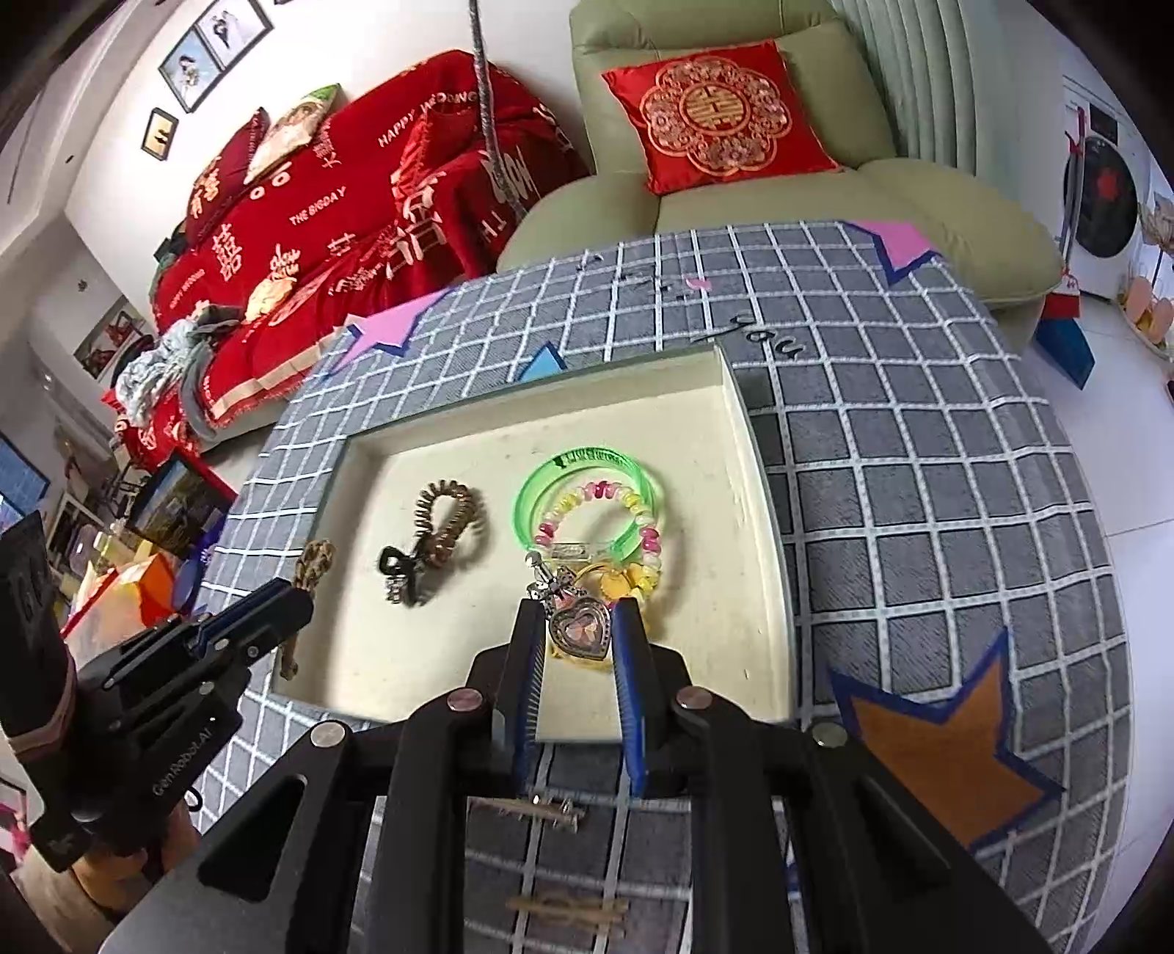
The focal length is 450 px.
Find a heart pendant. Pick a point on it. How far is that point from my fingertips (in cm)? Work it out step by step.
Where the fingertips would meet: pixel (578, 626), depth ≈ 12.9 cm
Heart pendant: pixel (580, 630), depth ≈ 13.1 cm
Ahead = object depth - fingertip depth = 13.1 - 12.9 = 0.2 cm
Right of the fingertips ≈ 0.1 cm
Down from the fingertips ≈ 0.2 cm
Total distance = √(ahead² + right² + down²) = √(0.2² + 0.1² + 0.2²) = 0.3 cm
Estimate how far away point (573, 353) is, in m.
0.342
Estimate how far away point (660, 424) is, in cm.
27.2
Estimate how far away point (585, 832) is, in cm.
16.4
